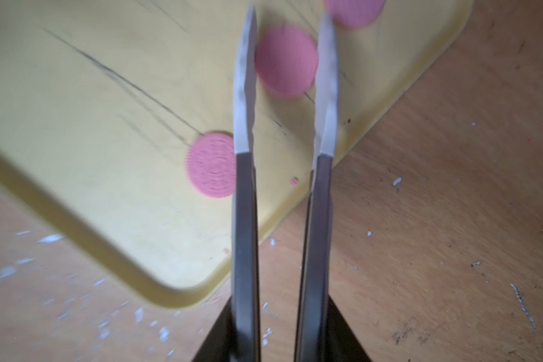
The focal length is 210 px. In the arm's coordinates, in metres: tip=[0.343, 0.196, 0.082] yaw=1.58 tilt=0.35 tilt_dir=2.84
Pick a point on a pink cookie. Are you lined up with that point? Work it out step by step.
Pink cookie: at (285, 57)
Going straight down, the gripper lands at: (265, 241)
Gap right in the image ≈ 0.012 m
Gap up in the image ≈ 0.125 m
Image right, in the arm's axes = (cos(yaw), sin(yaw)) = (cos(1.58), sin(1.58)) = (-0.009, 1.000)
Image up, in the arm's axes = (-sin(yaw), cos(yaw)) = (-1.000, -0.009)
Move = gap right · image right + gap up · image up = 0.012 · (-0.009, 1.000) + 0.125 · (-1.000, -0.009) = (-0.125, 0.011) m
New position = tip + move = (0.343, 0.196) + (-0.125, 0.011) = (0.218, 0.207) m
Distance to move = √((-0.125)² + 0.011²) = 0.125 m
Lined up (within 0.02 m)? 0.125 ≥ 0.02, so no
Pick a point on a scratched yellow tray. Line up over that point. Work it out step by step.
Scratched yellow tray: at (101, 81)
Going straight down, the gripper lands at: (265, 241)
Gap right in the image ≈ -0.108 m
Gap up in the image ≈ 0.106 m
Image right, in the arm's axes = (cos(yaw), sin(yaw)) = (cos(1.58), sin(1.58)) = (-0.009, 1.000)
Image up, in the arm's axes = (-sin(yaw), cos(yaw)) = (-1.000, -0.009)
Move = gap right · image right + gap up · image up = -0.108 · (-0.009, 1.000) + 0.106 · (-1.000, -0.009) = (-0.105, -0.109) m
New position = tip + move = (0.343, 0.196) + (-0.105, -0.109) = (0.238, 0.087) m
Distance to move = √((-0.105)² + (-0.109)²) = 0.151 m
Lined up already (within 0.02 m)? 0.151 ≥ 0.02, so no
